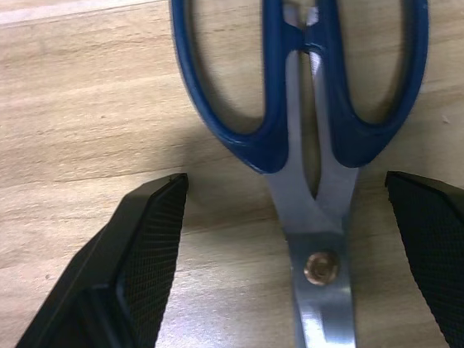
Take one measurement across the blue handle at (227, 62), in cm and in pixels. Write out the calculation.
True size: about 3.3 cm
Edges: (179, 62), (284, 62)
Size in the image = 284 - 179 = 105 px
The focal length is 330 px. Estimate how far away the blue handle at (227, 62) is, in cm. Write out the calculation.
Depth = focal length * true size / size in the image = 330 * 3.3 / 105 = 10.4 cm
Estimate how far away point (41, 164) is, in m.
0.106
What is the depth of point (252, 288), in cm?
10.2
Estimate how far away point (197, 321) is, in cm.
10.3
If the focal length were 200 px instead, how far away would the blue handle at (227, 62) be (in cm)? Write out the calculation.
Depth = focal length * true size / size in the image = 200 * 3.3 / 105 = 6.3 cm
